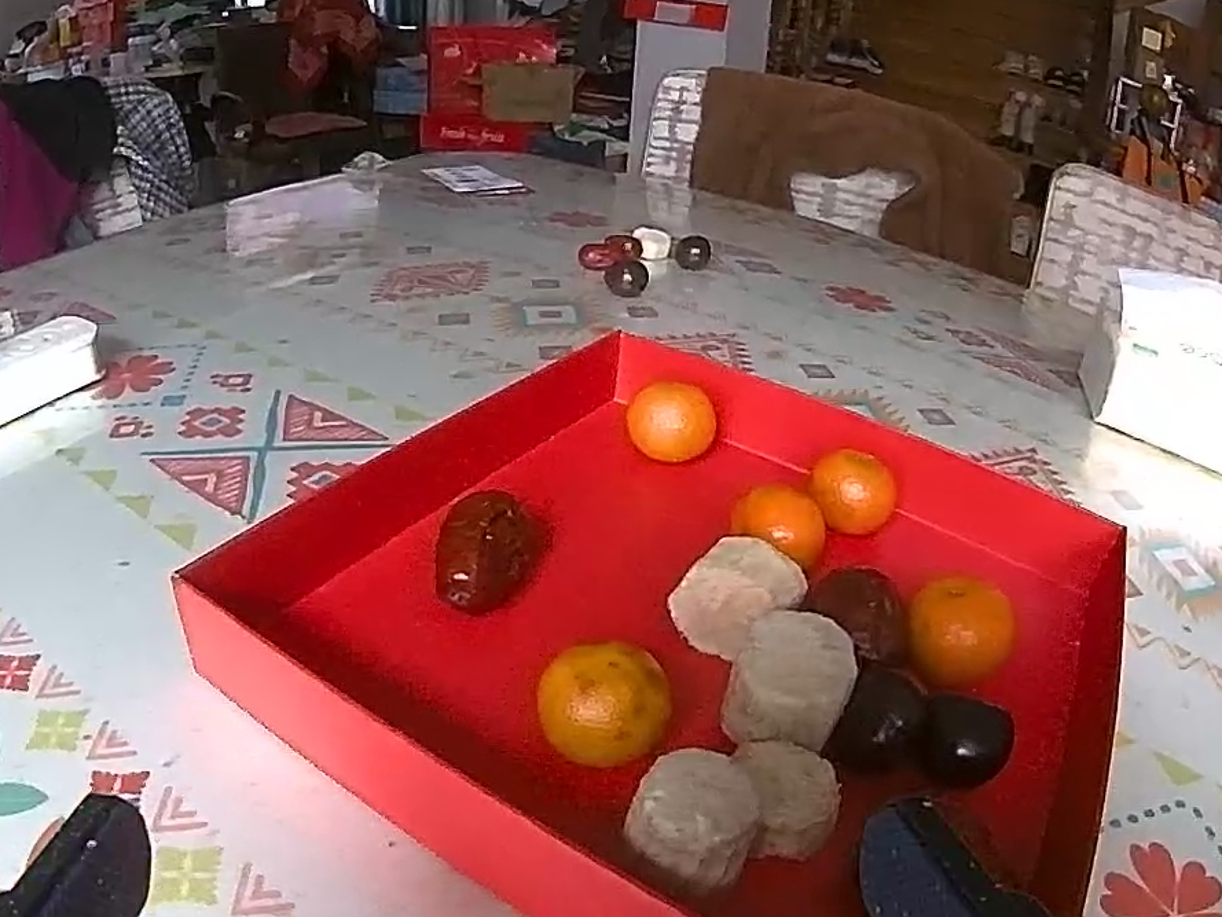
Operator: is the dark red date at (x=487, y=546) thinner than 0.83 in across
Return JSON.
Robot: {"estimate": false}
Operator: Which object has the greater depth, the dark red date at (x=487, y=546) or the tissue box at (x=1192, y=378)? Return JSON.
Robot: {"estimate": "tissue box"}
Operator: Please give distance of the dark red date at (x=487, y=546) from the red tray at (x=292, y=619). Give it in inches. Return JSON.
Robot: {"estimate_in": 2.5}
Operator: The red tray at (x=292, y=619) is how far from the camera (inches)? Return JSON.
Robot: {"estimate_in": 10.0}
